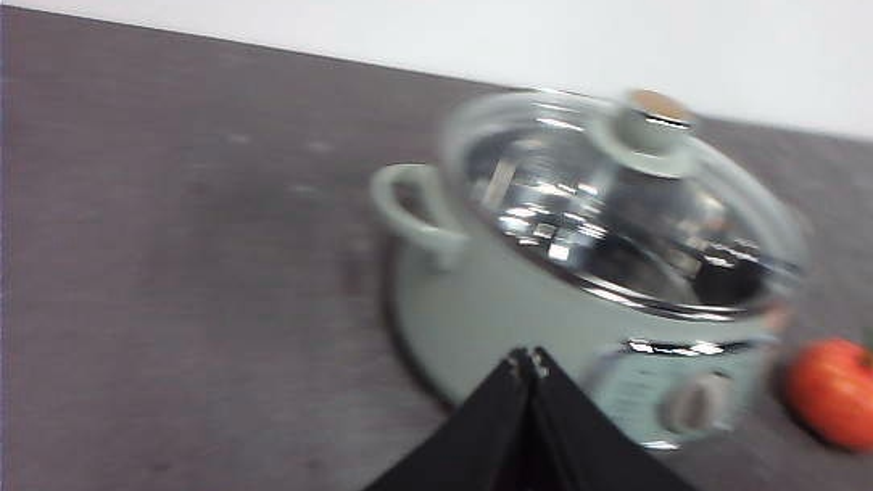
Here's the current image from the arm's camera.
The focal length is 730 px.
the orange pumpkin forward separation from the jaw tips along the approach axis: 31.7 centimetres
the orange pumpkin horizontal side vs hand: right
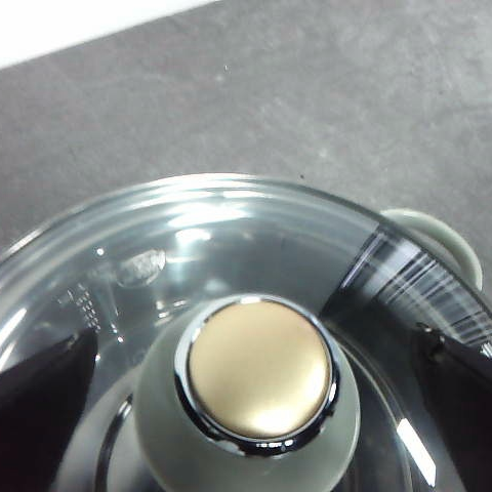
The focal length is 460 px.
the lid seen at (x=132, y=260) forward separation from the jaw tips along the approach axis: 9.7 centimetres
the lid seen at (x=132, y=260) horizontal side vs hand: left
